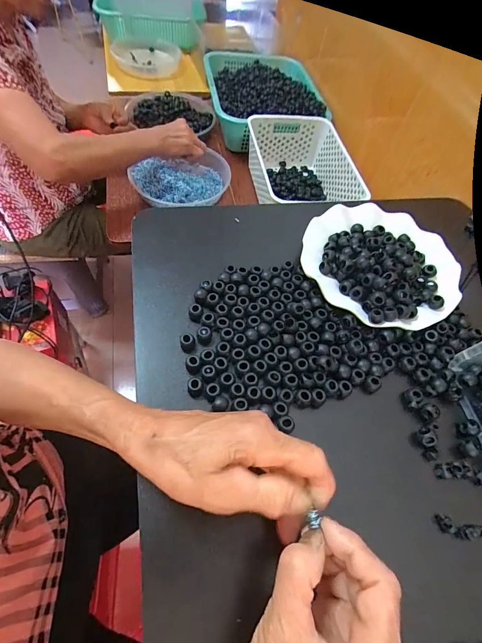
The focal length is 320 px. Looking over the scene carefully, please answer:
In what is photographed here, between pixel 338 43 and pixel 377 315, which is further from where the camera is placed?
pixel 338 43

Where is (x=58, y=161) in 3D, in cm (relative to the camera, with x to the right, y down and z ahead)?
(-32.2, -28.2, 56.3)

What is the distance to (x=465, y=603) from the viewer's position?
0.313 meters

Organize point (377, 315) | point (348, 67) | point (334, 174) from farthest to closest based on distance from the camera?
point (348, 67), point (334, 174), point (377, 315)

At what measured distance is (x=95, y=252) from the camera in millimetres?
883

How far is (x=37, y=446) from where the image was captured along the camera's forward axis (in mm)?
362

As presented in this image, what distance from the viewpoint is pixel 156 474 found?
195mm

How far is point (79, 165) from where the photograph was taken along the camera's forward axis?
56.5 centimetres

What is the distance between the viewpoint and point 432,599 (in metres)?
0.325

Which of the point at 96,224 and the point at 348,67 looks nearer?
the point at 96,224

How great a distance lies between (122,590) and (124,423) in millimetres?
337

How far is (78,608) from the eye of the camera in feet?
1.256

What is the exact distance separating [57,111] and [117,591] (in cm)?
101.5

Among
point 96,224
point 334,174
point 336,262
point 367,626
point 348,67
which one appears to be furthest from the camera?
point 348,67

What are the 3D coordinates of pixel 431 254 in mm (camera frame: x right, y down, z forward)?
(231, -81, 387)

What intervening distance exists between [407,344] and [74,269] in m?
1.042

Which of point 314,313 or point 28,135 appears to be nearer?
point 314,313

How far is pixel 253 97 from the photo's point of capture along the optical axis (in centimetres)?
83.7

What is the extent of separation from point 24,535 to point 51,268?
0.899 metres

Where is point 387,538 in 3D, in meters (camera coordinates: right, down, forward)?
(0.168, 0.248, 0.365)

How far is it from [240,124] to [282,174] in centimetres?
15.2

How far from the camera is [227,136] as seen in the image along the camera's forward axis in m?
0.842

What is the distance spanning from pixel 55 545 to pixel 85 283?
3.111 feet
